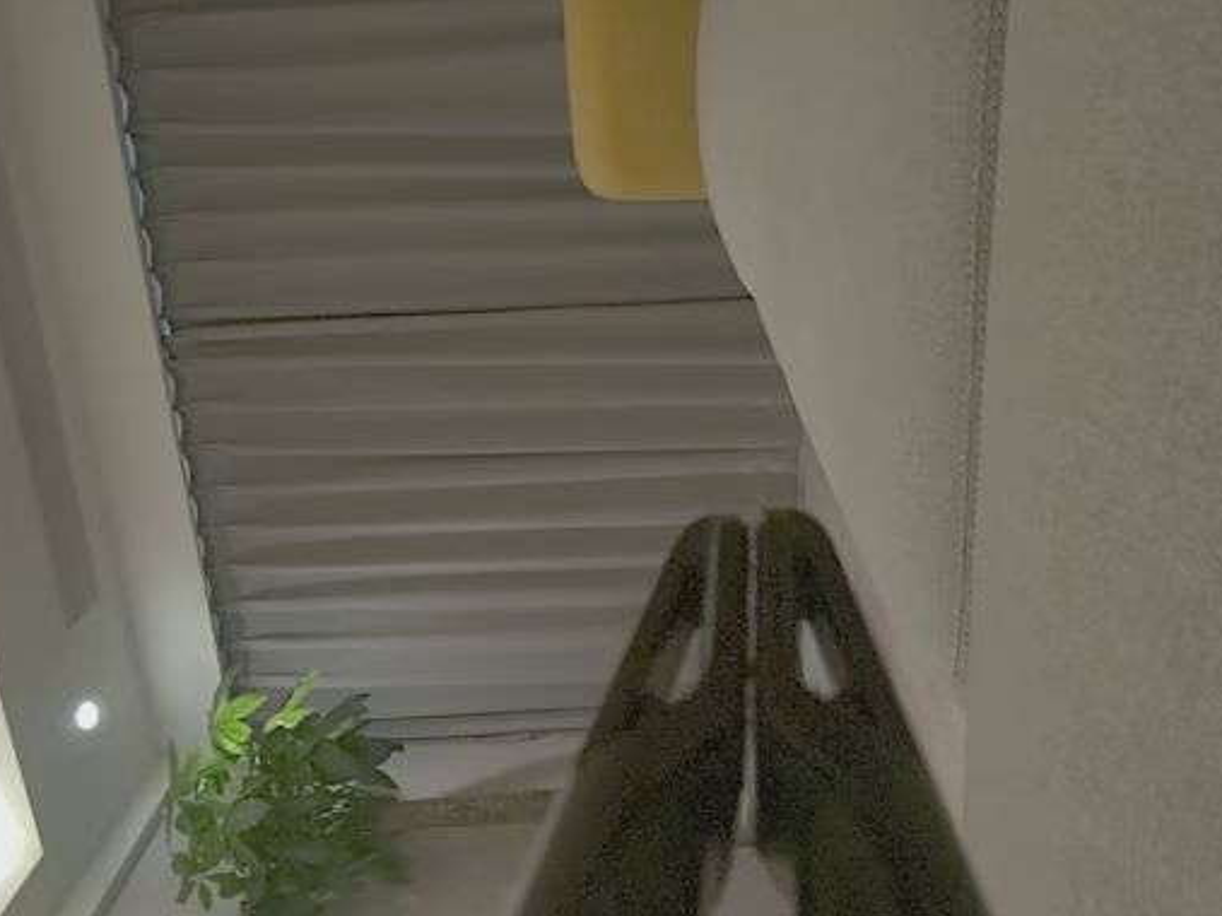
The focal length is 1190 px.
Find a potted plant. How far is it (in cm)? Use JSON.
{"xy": [283, 806], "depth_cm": 328.4}
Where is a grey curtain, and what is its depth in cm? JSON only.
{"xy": [451, 410], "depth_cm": 386.7}
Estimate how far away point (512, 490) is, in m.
3.969
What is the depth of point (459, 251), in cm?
369.5
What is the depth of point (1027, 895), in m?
0.345
